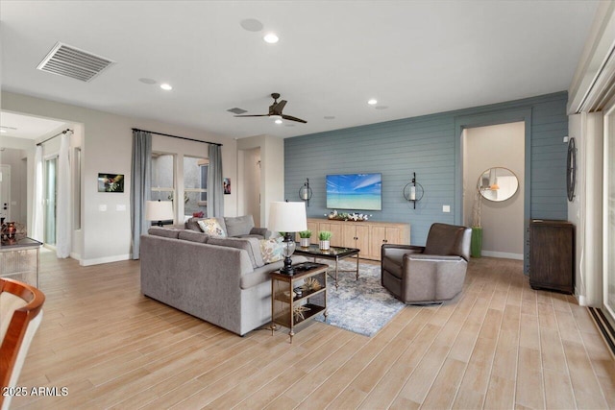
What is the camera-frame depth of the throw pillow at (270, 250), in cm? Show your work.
Opposite edges: (272, 238), (272, 262)
Real span across the view ~ 25.7 cm
Apparent span = 262 - 238 = 24 px
Focal length ~ 300 px
Depth = focal length * real span / apparent span = 300 * 25.7 / 24 = 321.2 cm
